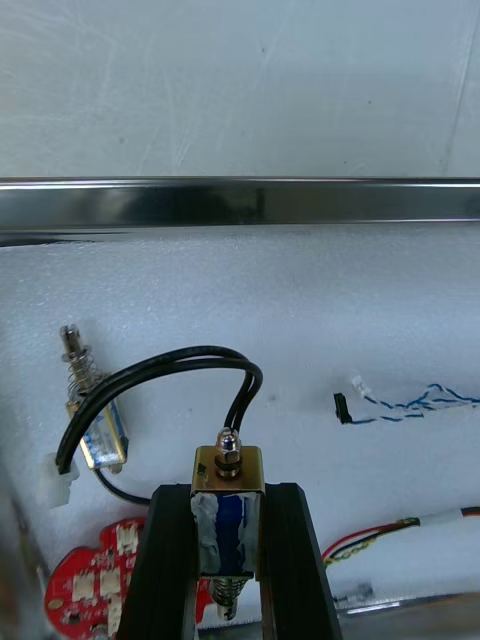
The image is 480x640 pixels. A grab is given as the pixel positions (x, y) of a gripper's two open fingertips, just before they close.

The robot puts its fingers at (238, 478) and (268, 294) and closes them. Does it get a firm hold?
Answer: No

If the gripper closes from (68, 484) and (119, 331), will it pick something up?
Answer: Yes

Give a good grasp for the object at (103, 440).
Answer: [[116, 471], [162, 312]]

